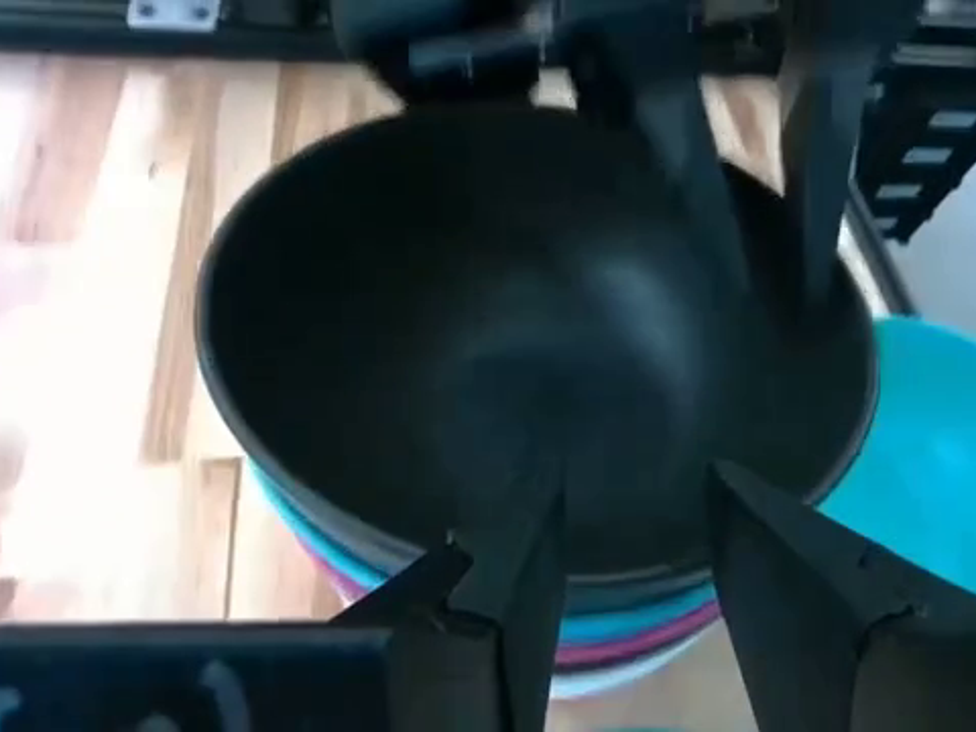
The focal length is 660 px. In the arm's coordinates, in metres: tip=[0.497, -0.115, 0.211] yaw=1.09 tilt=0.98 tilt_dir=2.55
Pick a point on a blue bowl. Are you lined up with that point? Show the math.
Blue bowl: at (974, 489)
Going straight down, the gripper lands at: (527, 693)
Offset right in the picture: about 0.201 m
Offset up in the picture: about 0.086 m
Picture right, in the arm's axes = (cos(yaw), sin(yaw)) = (cos(1.09), sin(1.09)) = (0.462, 0.887)
Picture up, in the arm's axes = (-sin(yaw), cos(yaw)) = (-0.887, 0.462)
Move = offset right * picture right + offset up * picture up = 0.201 * (0.462, 0.887) + 0.086 * (-0.887, 0.462) = (0.017, 0.218) m
Target = tip + move = (0.497, -0.115) + (0.017, 0.218) = (0.514, 0.103) m
Length of the move = sqrt(0.017^2 + 0.218^2) = 0.219 m
Lined up (within 0.02 m)? 0.219 >= 0.02, so no
